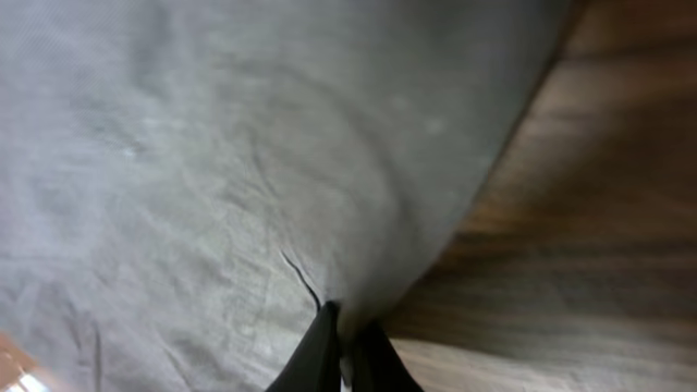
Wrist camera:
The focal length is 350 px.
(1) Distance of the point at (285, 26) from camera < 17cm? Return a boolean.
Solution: True
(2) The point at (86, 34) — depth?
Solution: 12.0cm.
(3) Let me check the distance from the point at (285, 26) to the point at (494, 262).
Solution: 6.7cm.
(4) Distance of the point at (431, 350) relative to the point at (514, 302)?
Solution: 2.8cm.
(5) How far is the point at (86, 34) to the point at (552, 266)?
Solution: 15.5cm.
